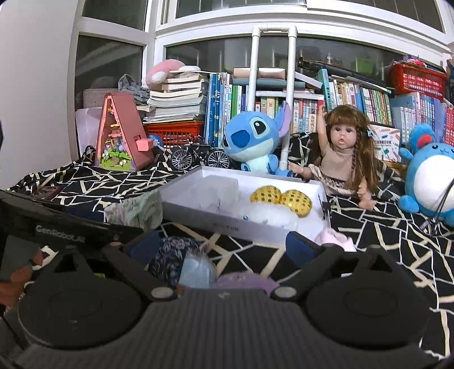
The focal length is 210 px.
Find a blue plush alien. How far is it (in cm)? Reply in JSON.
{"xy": [251, 138], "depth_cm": 47.7}
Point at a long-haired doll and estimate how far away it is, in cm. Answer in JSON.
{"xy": [347, 171], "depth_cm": 44.3}
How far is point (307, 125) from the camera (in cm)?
57.1
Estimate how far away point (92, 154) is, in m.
0.644
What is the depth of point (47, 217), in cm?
11.2
